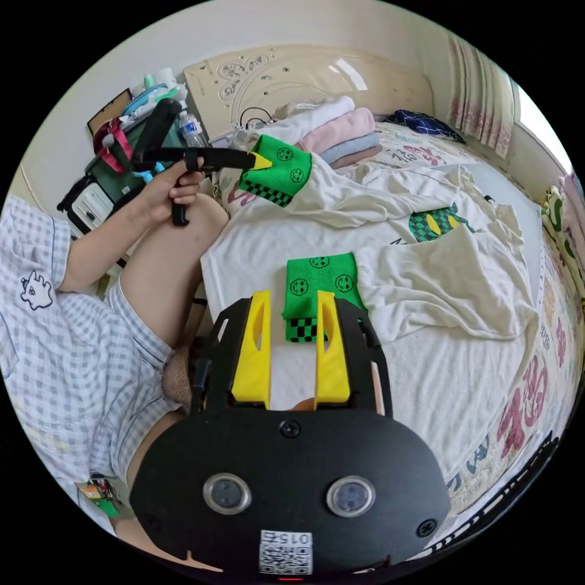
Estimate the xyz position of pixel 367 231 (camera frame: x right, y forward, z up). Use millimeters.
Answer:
(195, 394, 169)

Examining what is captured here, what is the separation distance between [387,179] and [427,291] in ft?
1.49

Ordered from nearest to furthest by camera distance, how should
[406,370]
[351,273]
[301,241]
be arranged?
1. [406,370]
2. [351,273]
3. [301,241]

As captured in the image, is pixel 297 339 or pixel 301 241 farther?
pixel 301 241

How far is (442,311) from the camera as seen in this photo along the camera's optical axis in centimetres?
25.1

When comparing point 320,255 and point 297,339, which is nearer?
point 297,339

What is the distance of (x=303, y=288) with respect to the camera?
12.88 inches

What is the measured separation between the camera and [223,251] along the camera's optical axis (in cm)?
45.7

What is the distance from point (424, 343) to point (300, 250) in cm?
33.8

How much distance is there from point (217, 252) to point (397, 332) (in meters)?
0.49

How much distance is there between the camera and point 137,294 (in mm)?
399

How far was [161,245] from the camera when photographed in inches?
15.82

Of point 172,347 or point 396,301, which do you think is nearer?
point 396,301

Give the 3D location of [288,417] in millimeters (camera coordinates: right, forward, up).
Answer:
(-1, 49, -39)

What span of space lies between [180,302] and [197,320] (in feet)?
1.35

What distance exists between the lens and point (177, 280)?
1.537ft

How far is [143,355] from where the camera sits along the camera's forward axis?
44.6 cm

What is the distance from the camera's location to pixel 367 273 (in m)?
0.34

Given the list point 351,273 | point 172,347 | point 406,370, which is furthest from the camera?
point 172,347

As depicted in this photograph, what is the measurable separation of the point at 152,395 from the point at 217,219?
2.281 ft

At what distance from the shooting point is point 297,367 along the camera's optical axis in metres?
0.30

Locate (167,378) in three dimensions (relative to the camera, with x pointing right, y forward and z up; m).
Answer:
(-0.516, 0.562, -0.336)

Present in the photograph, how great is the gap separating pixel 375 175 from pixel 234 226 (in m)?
0.54
